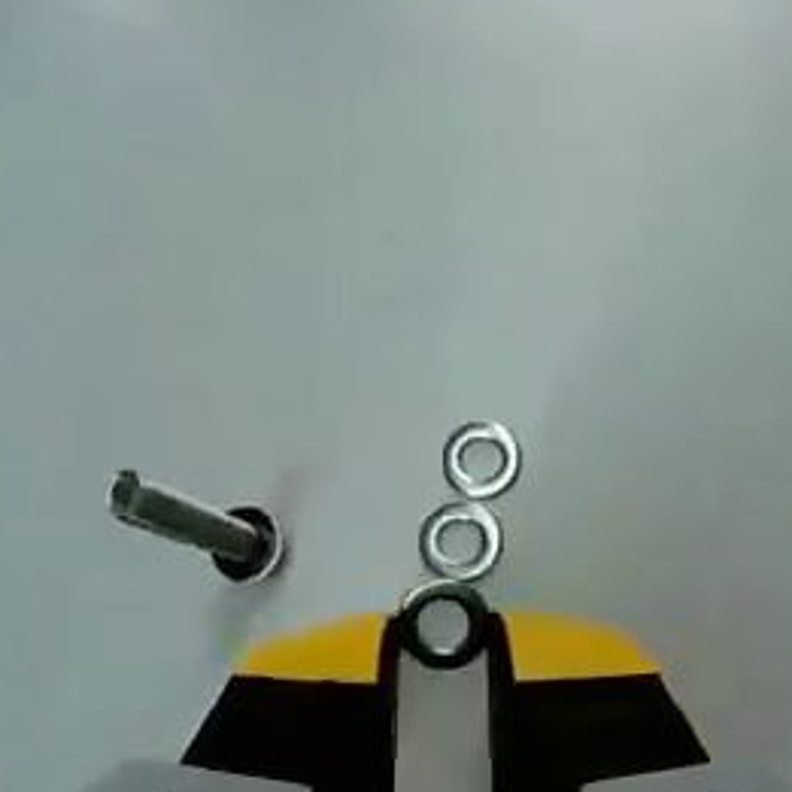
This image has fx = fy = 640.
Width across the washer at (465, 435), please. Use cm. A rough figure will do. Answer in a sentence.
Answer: My estimate is 2 cm.
